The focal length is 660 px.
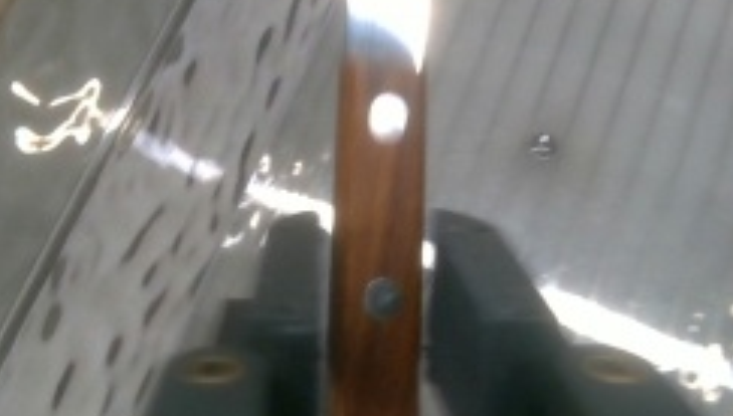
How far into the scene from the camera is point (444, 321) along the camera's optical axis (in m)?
0.085

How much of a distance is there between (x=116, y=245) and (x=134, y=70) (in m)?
0.080

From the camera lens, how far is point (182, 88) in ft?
0.437

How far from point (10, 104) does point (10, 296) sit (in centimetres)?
5.8

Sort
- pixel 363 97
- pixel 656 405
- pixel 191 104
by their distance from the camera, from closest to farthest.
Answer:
pixel 656 405
pixel 363 97
pixel 191 104

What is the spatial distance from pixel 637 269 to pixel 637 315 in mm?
12

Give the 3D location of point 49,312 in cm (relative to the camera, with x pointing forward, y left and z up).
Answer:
(11.6, 5.8, -1.9)

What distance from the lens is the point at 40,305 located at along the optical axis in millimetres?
113

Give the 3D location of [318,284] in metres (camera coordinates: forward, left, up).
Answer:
(0.078, 0.006, -0.009)

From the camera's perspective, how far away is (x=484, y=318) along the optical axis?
72 millimetres

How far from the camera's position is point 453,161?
0.630 feet

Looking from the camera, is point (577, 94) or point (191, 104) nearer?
point (191, 104)

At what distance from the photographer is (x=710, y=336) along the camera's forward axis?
6.90 inches

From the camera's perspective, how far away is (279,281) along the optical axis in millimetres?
79

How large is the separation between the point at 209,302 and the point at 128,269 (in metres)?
0.047

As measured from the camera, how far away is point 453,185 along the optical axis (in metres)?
0.190

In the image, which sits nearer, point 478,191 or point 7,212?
point 7,212
